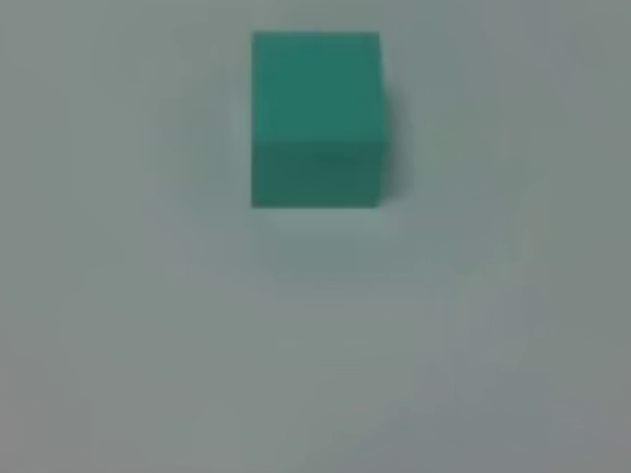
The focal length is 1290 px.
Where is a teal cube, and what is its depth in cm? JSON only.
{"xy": [322, 113], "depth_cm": 38.6}
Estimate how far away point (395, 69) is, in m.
0.44
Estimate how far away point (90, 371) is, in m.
0.37
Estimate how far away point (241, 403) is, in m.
0.37
